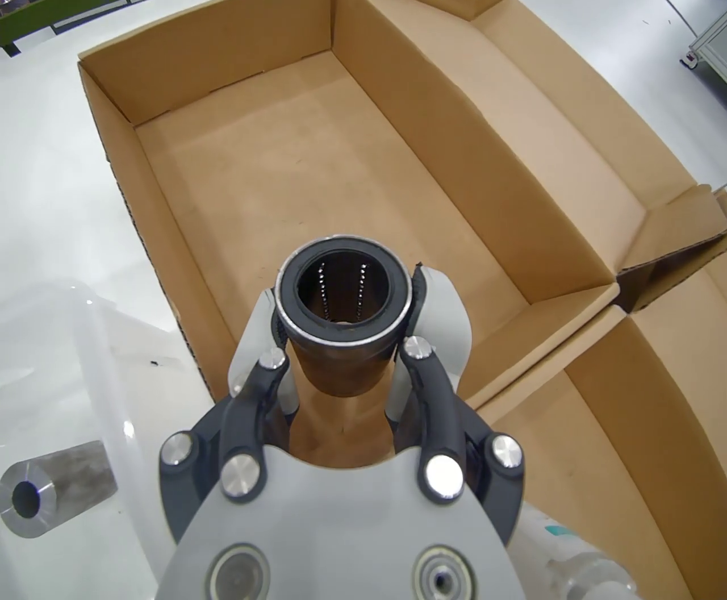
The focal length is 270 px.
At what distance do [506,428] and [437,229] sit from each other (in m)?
0.151

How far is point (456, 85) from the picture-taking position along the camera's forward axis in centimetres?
17.3

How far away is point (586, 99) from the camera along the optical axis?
265 millimetres

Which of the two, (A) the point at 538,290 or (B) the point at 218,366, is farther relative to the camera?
(A) the point at 538,290

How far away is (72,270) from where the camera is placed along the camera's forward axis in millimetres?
197

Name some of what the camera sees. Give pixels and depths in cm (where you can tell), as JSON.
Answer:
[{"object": "bearing", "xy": [342, 307]}, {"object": "box floor", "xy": [294, 170], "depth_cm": 22.4}]

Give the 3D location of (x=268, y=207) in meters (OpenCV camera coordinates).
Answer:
(-0.067, -0.064, 0.214)

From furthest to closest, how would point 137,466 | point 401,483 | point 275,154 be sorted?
point 275,154
point 137,466
point 401,483

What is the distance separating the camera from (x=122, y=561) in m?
0.149

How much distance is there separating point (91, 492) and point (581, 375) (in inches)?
12.18

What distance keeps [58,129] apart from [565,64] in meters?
0.523

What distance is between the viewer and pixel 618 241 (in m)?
0.158

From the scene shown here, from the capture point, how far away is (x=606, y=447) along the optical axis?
177 millimetres

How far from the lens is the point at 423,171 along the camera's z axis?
229 millimetres

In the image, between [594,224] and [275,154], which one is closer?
[594,224]

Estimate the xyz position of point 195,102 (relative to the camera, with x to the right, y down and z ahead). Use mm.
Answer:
(-141, -167, 237)

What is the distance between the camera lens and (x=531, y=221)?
170 mm

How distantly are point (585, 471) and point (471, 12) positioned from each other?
1.543ft
